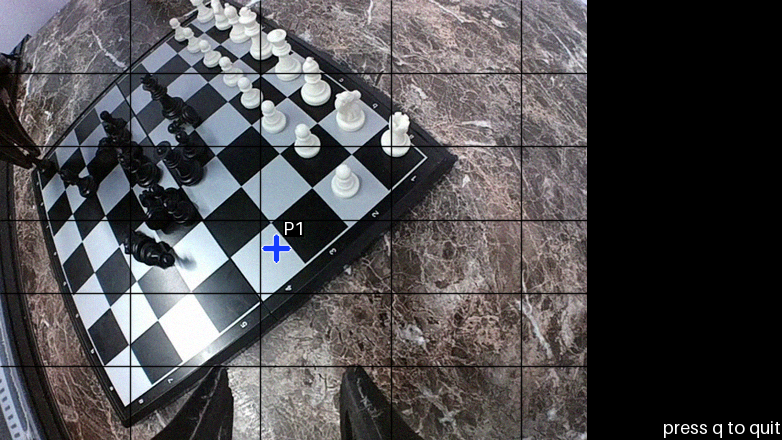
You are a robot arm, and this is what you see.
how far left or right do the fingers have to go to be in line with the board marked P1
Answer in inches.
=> Left 0.2 in
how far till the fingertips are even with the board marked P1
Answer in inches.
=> 3.6 in
